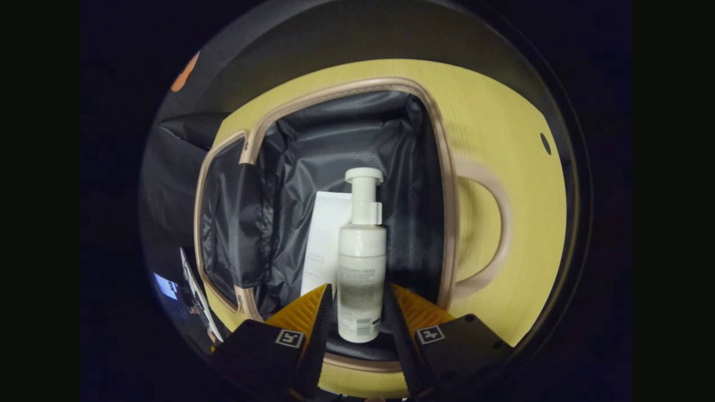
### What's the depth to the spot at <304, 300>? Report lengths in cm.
~10.7 cm

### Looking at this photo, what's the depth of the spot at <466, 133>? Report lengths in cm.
~19.9 cm

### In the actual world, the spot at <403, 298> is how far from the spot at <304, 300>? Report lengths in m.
~0.068 m

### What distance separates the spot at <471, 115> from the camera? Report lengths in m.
~0.200 m

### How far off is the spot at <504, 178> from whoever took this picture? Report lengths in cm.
~17.4 cm

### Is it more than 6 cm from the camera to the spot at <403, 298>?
yes

